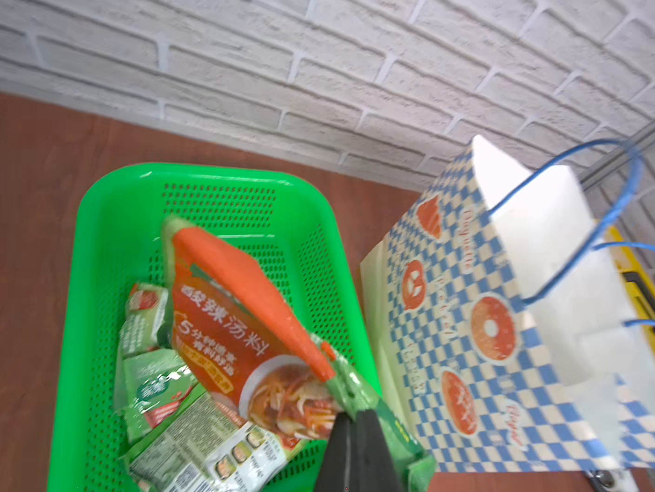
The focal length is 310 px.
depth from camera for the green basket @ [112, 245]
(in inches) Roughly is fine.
14 inches from the camera.
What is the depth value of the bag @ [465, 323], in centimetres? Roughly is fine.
27 centimetres or so.
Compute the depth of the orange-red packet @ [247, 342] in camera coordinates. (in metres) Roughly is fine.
0.12 metres, roughly.
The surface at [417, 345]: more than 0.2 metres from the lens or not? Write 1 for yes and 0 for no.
1
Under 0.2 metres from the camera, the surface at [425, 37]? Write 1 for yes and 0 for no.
0
